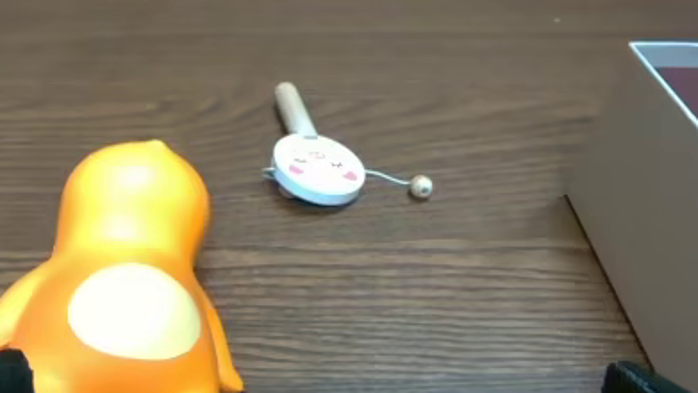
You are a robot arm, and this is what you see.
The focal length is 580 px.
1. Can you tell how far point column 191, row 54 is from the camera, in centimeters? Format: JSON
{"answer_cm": 40.0}
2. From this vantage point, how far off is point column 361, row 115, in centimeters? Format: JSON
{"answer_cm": 35.9}
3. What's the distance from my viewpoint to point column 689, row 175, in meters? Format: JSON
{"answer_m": 0.217}
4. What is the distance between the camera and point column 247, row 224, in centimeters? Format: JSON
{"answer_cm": 29.0}
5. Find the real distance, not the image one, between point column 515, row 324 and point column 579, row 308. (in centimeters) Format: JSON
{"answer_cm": 3.2}
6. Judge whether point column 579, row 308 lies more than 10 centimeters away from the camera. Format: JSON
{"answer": true}
